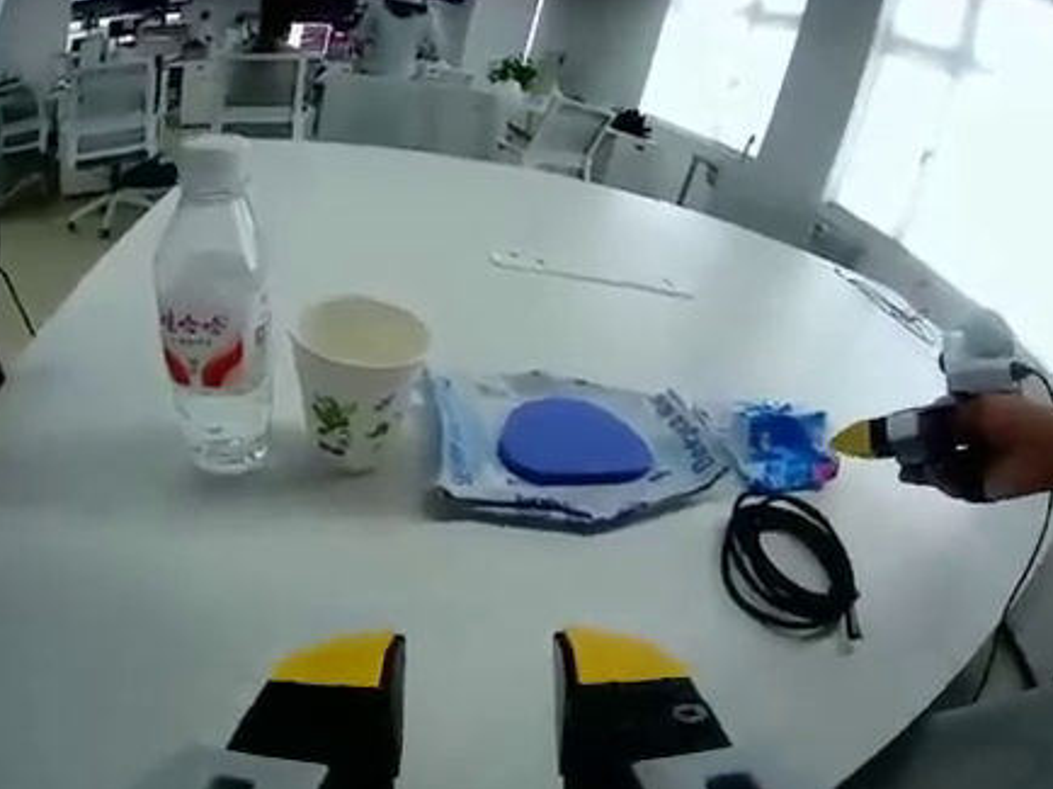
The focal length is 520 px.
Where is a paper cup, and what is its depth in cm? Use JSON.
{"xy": [350, 384], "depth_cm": 24.3}
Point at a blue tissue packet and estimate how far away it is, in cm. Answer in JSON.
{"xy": [474, 404], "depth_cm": 34.2}
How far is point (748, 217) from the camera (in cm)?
268.3
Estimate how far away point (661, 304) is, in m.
0.604
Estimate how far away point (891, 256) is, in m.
2.067
